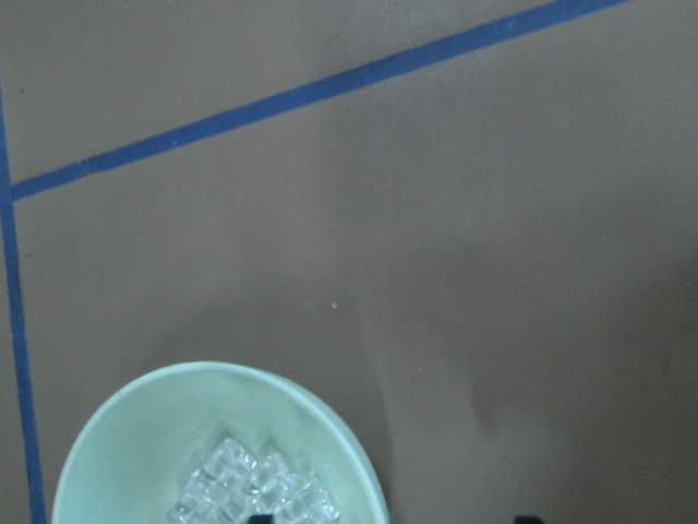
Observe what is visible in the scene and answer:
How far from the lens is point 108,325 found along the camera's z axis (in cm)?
26.2

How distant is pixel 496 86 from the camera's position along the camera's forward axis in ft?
0.722

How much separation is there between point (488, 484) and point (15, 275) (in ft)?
0.876

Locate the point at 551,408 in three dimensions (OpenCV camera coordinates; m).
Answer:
(0.081, 0.060, 0.204)

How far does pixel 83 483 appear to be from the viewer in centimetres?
21.8

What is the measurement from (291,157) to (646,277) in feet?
0.530

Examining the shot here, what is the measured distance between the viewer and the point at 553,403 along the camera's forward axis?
0.204 metres

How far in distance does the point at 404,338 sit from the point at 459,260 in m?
0.042

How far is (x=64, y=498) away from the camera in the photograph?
0.709 ft

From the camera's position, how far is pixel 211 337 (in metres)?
0.246

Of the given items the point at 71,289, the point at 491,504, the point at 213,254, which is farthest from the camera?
the point at 71,289

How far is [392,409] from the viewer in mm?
221

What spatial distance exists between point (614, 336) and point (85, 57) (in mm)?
300

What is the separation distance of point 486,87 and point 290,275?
0.122 meters

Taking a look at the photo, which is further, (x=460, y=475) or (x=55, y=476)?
(x=55, y=476)

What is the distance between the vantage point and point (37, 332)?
0.897 feet

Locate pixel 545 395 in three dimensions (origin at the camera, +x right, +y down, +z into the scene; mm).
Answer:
(80, 55, 206)

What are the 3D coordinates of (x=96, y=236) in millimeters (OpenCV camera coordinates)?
(-135, -13, 268)

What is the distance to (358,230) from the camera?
23.1 centimetres

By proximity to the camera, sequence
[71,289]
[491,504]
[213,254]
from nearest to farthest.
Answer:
[491,504]
[213,254]
[71,289]

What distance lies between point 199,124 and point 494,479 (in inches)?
8.48

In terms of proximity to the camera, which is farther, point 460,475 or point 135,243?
point 135,243

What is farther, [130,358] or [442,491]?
[130,358]
